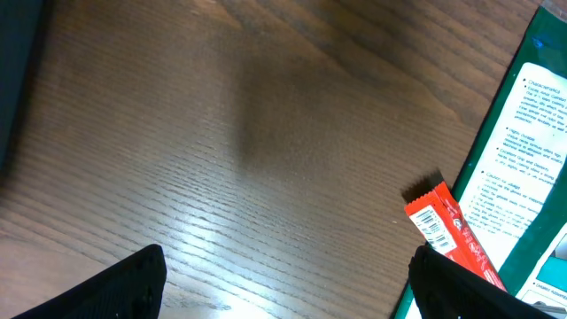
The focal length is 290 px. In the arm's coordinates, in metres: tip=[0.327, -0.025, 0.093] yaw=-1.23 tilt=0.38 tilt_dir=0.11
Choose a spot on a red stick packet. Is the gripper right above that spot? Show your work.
Red stick packet: at (434, 212)
Going straight down, the gripper lands at: (271, 197)
Error right in the image ≈ 0.108 m
Error up in the image ≈ -0.007 m
Image right, in the arm's axes = (cos(yaw), sin(yaw)) = (cos(-1.23), sin(-1.23)) = (0.334, -0.942)
Image up, in the arm's axes = (-sin(yaw), cos(yaw)) = (0.942, 0.334)
Move = error right * image right + error up * image up = 0.108 * (0.334, -0.942) + (-0.007) * (0.942, 0.334) = (0.029, -0.104) m
Target = tip + move = (0.327, -0.025) + (0.029, -0.104) = (0.356, -0.129) m
Distance to move = sqrt(0.029^2 + (-0.104)^2) = 0.108 m
Lined up (within 0.02 m)? 0.108 >= 0.02, so no
